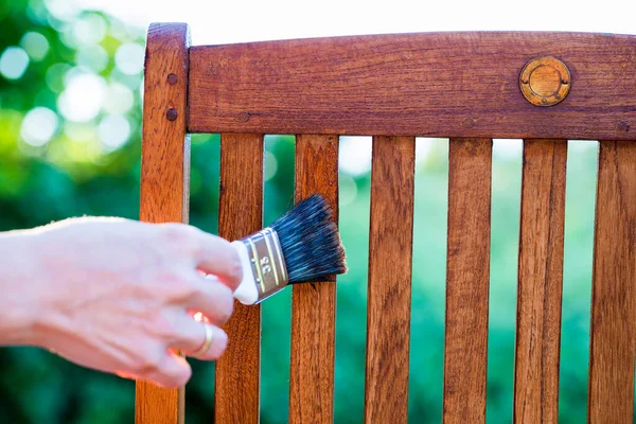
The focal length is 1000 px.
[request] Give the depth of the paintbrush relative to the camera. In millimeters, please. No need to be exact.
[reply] 593 millimetres
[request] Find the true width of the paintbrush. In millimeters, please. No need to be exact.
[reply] 41 millimetres
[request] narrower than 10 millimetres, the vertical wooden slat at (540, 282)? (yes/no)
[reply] No
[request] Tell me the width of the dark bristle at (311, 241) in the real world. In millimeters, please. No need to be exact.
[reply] 48 millimetres
